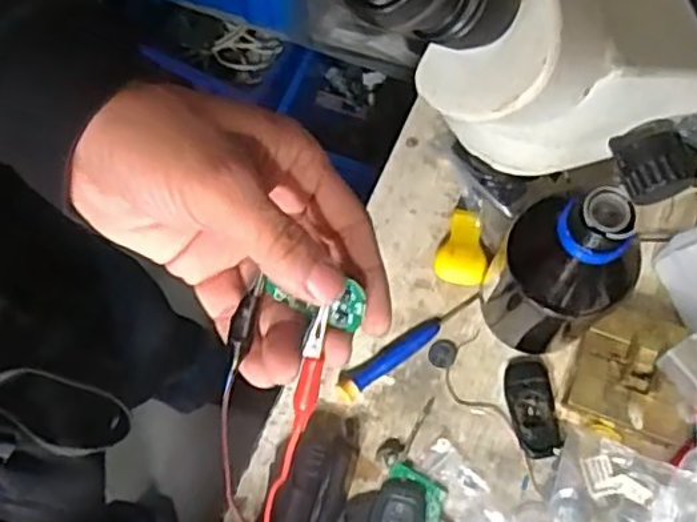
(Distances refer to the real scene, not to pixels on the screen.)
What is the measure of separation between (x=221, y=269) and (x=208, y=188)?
0.062 m

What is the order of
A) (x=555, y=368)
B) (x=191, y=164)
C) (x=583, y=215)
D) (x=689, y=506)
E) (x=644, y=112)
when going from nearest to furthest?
1. (x=191, y=164)
2. (x=644, y=112)
3. (x=583, y=215)
4. (x=689, y=506)
5. (x=555, y=368)

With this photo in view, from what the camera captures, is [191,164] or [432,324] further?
[432,324]

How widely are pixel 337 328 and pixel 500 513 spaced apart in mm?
282

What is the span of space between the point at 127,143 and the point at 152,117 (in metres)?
0.012

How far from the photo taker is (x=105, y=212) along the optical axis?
29.0cm

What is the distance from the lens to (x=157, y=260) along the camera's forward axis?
1.003ft

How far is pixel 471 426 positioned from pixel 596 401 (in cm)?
8.7

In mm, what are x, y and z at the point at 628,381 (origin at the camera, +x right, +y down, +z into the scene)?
(189, 82, 506)

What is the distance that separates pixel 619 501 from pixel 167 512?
87.9cm

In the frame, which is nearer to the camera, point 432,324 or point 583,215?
point 583,215

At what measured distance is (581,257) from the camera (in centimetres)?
39.3

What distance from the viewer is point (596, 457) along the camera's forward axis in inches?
19.62

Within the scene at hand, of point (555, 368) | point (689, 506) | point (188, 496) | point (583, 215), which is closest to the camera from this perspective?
point (583, 215)

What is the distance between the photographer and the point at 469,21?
0.263m

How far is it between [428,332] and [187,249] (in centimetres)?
27.4

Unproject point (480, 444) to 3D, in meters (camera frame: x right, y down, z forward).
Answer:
(0.092, 0.128, 0.522)

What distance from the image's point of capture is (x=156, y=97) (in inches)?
10.38

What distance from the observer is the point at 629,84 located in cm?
30.4

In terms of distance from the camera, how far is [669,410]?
1.632 ft

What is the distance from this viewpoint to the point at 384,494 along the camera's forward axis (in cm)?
50.7

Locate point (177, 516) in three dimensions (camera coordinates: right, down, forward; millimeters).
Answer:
(-273, 408, 1197)

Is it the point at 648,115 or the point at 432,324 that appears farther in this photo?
the point at 432,324
